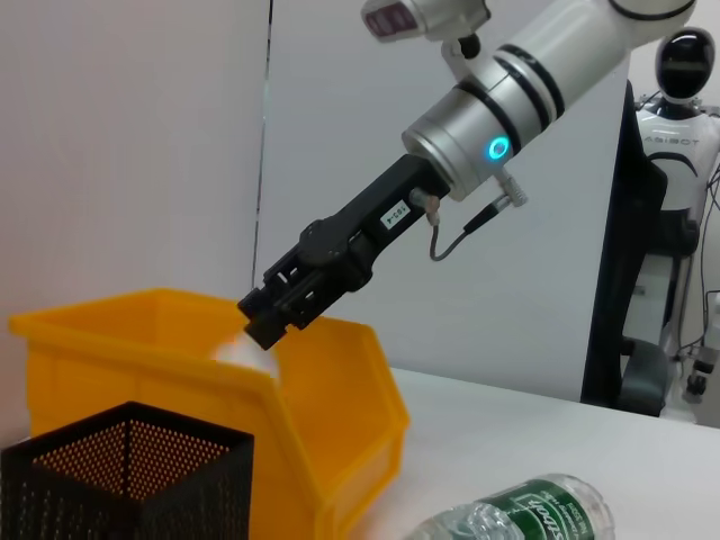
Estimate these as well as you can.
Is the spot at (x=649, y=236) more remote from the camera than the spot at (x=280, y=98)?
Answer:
Yes.
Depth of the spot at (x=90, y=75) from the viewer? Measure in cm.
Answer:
Approx. 55.4 centimeters.
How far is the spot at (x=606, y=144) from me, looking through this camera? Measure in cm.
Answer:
Approx. 71.8 centimeters.
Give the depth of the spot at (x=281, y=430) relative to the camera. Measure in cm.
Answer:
Approx. 34.4 centimeters.
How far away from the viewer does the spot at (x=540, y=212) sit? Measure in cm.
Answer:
Approx. 74.5 centimeters.
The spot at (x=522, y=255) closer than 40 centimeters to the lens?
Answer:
No.
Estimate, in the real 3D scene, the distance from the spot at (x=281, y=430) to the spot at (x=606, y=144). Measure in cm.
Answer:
Approx. 52.5 centimeters.
